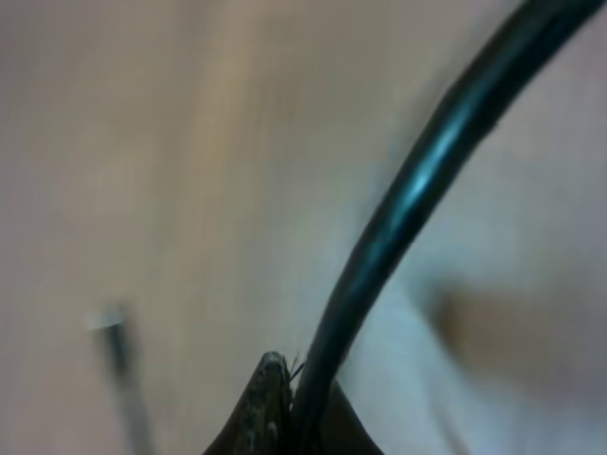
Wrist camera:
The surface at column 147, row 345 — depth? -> about 240 mm
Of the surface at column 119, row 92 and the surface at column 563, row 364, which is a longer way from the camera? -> the surface at column 119, row 92
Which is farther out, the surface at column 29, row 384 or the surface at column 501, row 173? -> the surface at column 29, row 384
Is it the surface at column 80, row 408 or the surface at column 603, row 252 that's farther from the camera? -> the surface at column 80, row 408
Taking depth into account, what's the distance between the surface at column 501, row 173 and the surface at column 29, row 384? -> about 360 mm
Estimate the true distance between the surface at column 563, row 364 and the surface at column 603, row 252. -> about 38 mm
